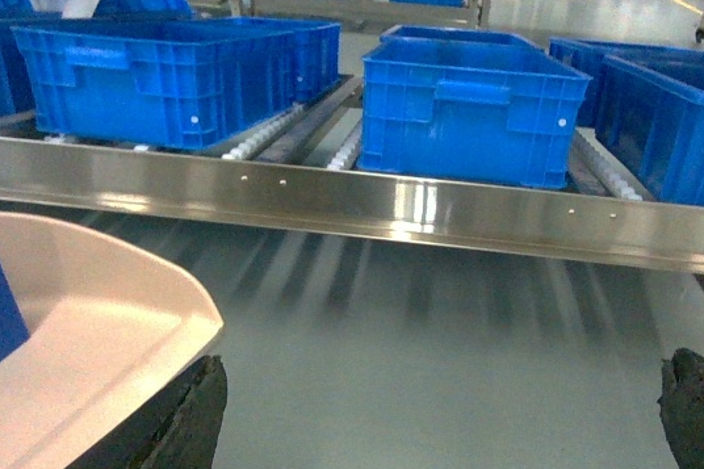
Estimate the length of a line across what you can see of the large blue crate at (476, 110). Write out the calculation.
Real size ≈ 29.1 cm
Edges: (364, 100), (573, 120)
Size in the image = √((573 − 364)² + (120 − 100)²) = 210 px
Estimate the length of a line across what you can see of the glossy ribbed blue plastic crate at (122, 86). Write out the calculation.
Real size ≈ 46.2 cm
Edges: (33, 86), (289, 86)
Size in the image = 289 − 33 = 256 px
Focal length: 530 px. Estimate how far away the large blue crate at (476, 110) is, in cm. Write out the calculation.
Distance from the camera = focal length × real size / size in the image = 530 × 29.1 / 210 = 73.4 cm
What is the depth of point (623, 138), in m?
0.981
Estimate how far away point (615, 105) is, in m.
1.020
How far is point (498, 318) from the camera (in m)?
1.130
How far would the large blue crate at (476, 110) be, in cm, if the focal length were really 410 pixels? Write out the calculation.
Distance from the camera = focal length × real size / size in the image = 410 × 29.1 / 210 = 56.8 cm
